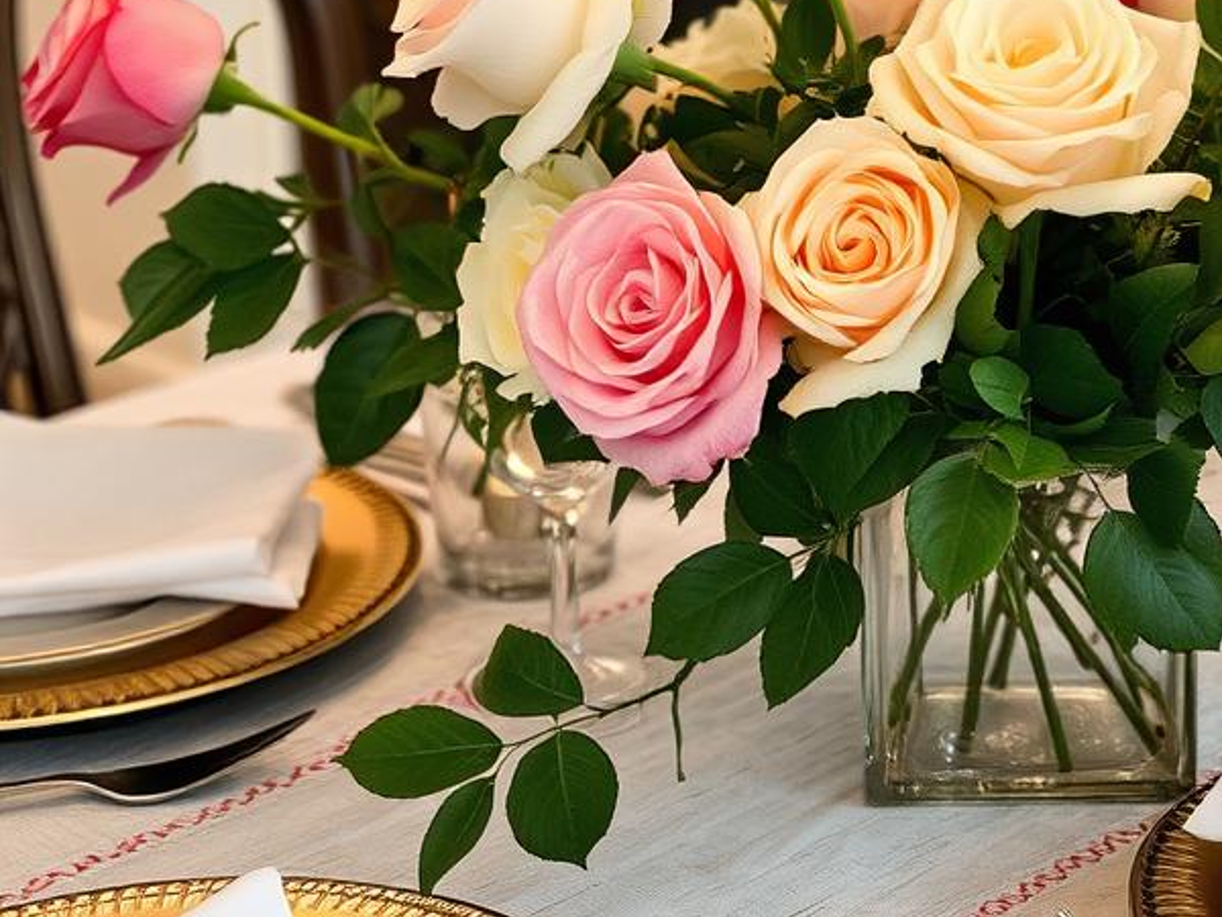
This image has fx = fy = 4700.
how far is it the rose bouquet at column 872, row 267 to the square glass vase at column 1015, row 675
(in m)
Straight line: 0.21 metres.
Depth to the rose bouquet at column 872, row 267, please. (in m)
Depth: 1.53 metres.
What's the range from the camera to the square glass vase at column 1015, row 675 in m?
It's roughly 1.67 metres from the lens.
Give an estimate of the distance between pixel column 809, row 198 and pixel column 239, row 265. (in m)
They're about 0.27 metres apart.
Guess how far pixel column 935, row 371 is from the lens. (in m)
1.56 metres.
